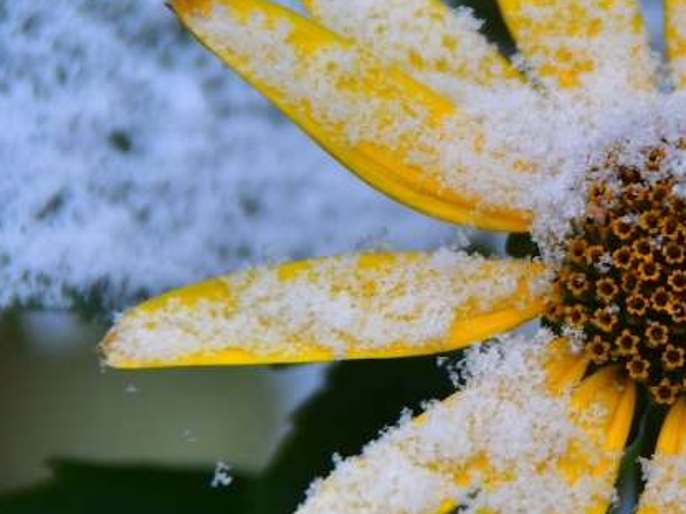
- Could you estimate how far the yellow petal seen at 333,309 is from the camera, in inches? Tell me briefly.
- 4.3 in or so.
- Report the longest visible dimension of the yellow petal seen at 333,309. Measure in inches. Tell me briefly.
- 1.1 in, roughly.
